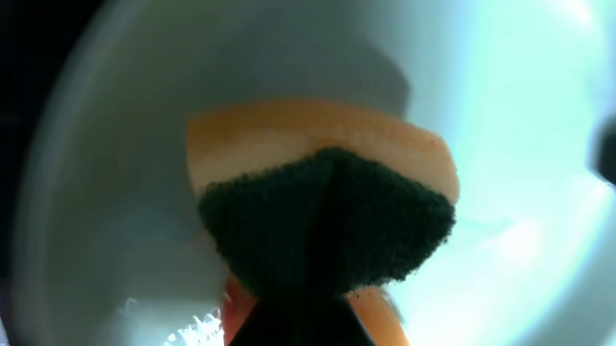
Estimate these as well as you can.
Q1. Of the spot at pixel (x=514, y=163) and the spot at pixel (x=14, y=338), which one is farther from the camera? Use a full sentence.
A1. Of the spot at pixel (x=14, y=338) and the spot at pixel (x=514, y=163), the camera is farther from the spot at pixel (x=514, y=163).

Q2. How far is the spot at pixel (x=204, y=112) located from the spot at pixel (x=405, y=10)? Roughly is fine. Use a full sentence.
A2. Measured point to point, the spot at pixel (x=204, y=112) and the spot at pixel (x=405, y=10) are 0.05 m apart.

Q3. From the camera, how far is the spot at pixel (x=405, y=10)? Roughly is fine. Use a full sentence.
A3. From the viewpoint of this photo, the spot at pixel (x=405, y=10) is 0.08 m away.

